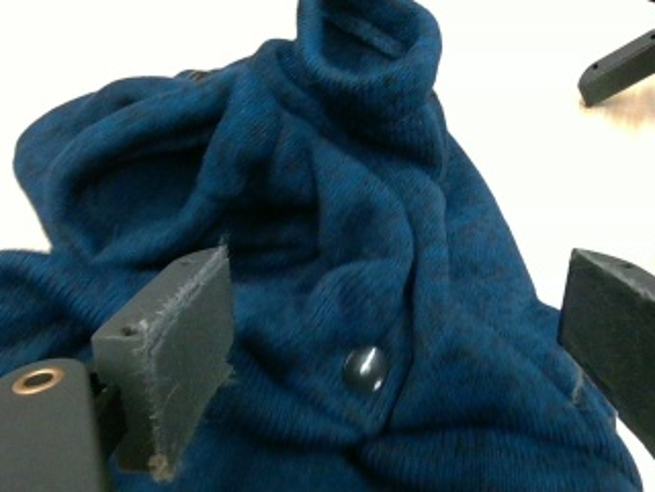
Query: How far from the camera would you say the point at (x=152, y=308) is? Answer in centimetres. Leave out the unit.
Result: 7.1
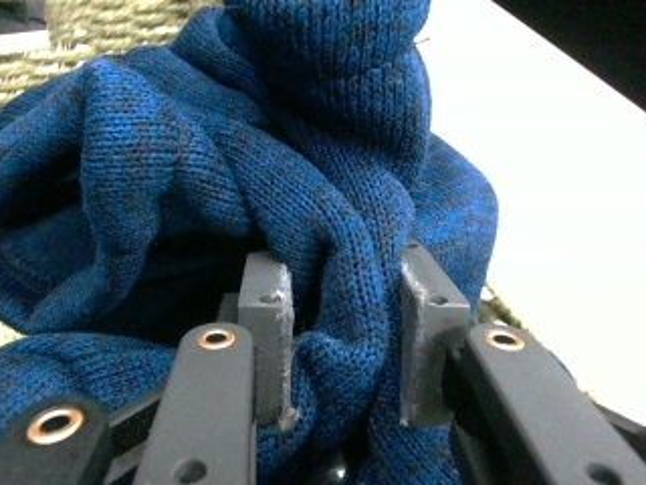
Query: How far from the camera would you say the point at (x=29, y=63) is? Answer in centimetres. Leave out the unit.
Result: 25.2
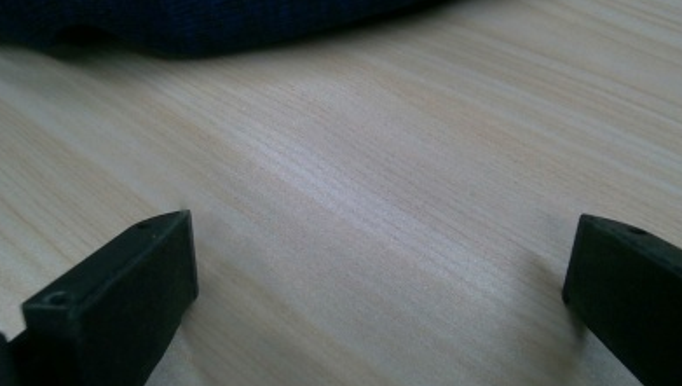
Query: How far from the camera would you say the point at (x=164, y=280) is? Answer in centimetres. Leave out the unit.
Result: 6.9
